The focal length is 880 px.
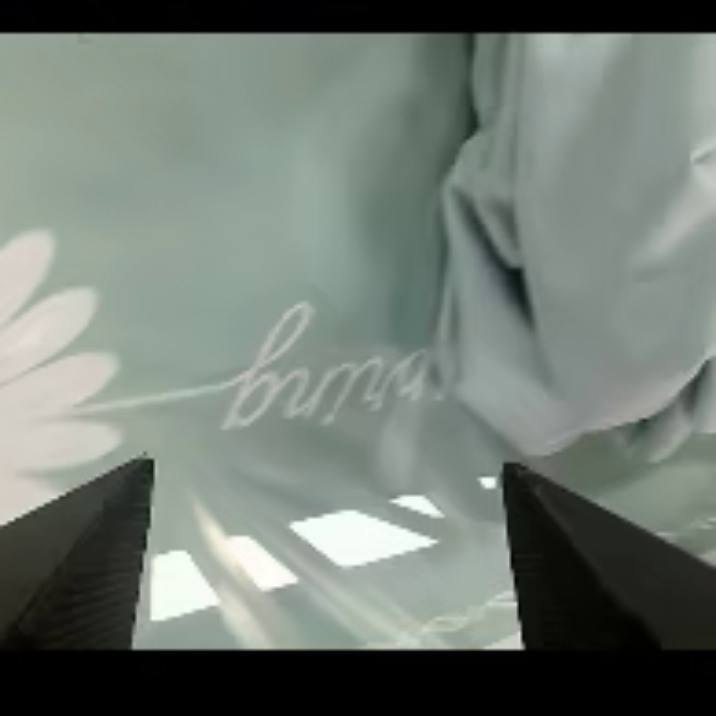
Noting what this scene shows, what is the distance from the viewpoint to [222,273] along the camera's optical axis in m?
0.261

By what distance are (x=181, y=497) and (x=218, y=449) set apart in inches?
0.72

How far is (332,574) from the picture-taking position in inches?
12.31

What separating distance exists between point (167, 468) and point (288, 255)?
0.245 feet

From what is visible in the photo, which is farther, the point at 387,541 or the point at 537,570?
the point at 387,541

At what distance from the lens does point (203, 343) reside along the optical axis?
262 millimetres

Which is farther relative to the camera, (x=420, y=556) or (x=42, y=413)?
(x=420, y=556)

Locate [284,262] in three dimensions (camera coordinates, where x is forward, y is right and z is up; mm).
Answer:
(273, -23, 30)

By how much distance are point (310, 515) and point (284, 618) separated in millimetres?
37

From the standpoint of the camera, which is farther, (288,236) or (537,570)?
(288,236)

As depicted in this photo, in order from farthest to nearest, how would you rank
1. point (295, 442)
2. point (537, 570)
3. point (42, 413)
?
point (295, 442), point (42, 413), point (537, 570)

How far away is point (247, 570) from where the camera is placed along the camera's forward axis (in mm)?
290

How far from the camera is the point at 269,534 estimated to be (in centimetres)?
29.2

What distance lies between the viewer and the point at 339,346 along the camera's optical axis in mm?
293

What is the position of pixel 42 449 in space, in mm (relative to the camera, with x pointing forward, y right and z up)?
(239, -86, -25)

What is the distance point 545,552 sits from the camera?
106 mm

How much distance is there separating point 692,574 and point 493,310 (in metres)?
0.242

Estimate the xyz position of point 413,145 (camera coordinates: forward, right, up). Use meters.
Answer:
(0.293, 0.018, 0.071)

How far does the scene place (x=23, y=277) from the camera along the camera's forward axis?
0.227 m

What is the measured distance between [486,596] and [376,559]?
0.223ft

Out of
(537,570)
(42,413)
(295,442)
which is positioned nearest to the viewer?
(537,570)

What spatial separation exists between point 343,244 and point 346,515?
3.78 inches

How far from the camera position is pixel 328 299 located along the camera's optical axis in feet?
0.939
